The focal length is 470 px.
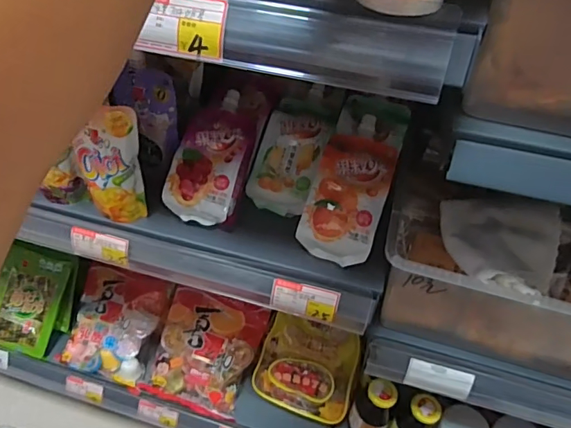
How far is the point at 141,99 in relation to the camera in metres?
0.529

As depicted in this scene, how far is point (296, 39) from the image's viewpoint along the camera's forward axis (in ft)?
1.022

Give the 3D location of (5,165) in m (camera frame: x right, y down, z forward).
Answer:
(-0.079, -0.014, 0.129)

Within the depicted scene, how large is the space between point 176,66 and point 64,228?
0.767 ft

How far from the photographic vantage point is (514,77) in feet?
1.063

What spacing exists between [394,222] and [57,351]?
0.683 meters

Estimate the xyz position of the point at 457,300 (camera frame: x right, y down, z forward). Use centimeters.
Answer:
(19.6, 9.9, 54.2)

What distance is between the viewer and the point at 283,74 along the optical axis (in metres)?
0.324

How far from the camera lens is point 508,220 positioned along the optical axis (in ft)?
1.650

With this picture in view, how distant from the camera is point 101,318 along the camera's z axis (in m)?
0.817

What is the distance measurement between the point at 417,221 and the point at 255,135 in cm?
22.1

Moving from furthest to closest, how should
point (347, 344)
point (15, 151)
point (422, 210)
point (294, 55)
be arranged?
point (347, 344) > point (422, 210) > point (294, 55) > point (15, 151)

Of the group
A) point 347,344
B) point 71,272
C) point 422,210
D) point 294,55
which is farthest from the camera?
point 71,272

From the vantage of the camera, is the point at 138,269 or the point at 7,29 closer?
the point at 7,29

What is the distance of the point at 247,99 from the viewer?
576mm

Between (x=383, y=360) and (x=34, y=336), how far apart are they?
62.0 centimetres

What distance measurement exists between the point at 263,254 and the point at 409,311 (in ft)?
0.615

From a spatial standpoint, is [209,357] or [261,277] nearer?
[261,277]

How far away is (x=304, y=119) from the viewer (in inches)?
22.25

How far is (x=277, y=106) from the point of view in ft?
1.904

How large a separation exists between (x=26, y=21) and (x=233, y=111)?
0.461 meters

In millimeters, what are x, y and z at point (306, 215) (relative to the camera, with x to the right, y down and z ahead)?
(22, 1, 505)
